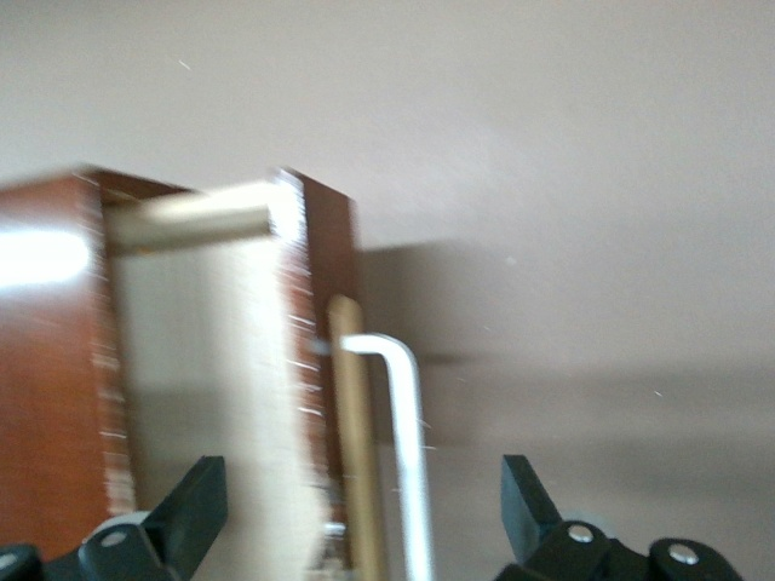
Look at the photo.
**Question:** How much does the wrist need to advance for the fingertips to be even with the white handle at (406, 460)?
**Answer:** 0.074 metres

**Question:** In which direction and by how much should the end effector translate sideways to align with the white handle at (406, 460)?
**Answer:** right: 0.018 metres

